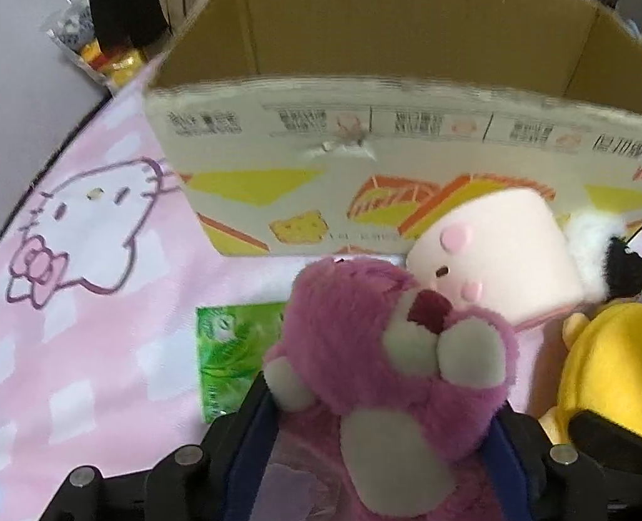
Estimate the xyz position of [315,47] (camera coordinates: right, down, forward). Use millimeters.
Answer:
(-8, -145, 235)

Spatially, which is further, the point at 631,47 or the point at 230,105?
the point at 631,47

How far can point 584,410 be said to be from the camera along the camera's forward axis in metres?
0.113

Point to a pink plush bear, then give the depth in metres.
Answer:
(400, 374), 0.091 metres

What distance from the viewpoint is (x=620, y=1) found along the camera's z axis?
64.5 centimetres

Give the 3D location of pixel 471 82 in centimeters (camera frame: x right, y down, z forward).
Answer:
(10.6, -13.3, 24.7)

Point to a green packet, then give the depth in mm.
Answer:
[230,355], 157 mm

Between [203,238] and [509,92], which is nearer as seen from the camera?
[509,92]

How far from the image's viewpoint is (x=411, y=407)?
0.301 ft

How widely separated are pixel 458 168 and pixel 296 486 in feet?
0.496

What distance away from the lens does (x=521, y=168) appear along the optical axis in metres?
0.134

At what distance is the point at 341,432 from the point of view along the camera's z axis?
0.101m

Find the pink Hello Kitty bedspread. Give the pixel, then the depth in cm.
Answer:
(68, 311), 20.8 cm

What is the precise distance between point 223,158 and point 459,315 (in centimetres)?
10.3

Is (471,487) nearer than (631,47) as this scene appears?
Yes

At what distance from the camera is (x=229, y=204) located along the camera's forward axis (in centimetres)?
16.8

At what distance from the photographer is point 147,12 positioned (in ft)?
2.481

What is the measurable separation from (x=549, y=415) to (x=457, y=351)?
3.44 inches

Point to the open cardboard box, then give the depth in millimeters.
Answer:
(418, 143), 129 millimeters

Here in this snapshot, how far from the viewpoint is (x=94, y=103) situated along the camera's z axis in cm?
100.2

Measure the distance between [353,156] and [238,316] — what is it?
8.3 cm
